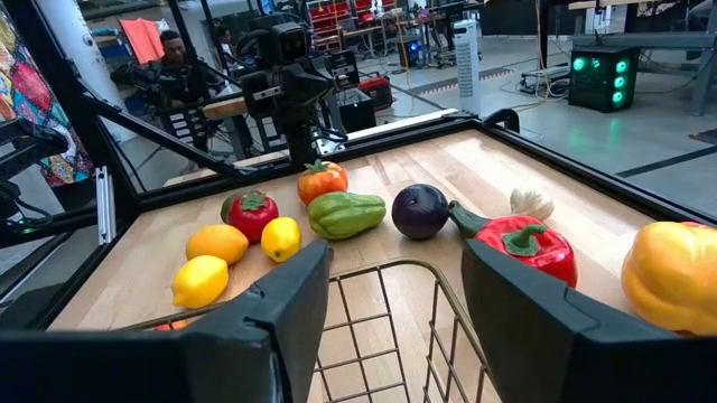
### Should a hand pushing the garlic toward the gripper rest on its right side, camera's view?
Yes.

### If this photo were mirrored left-to-right, would the garlic appear on the right or left of the green pepper seen at 344,213?
Left.

### To give the green pepper seen at 344,213 more sideways clearance from the yellow pepper seen at 670,259, which way should the green pepper seen at 344,213 be slid in the image, left or right?
Left.

### Which side of the photo is the yellow pepper seen at 670,259 not on, right or left?
Left.

### If depth is the z coordinate along the optical axis, pointing away from the lens, is the depth of the yellow pepper seen at 670,259 lower than that of the dark fruit seen at 419,212?
Yes.

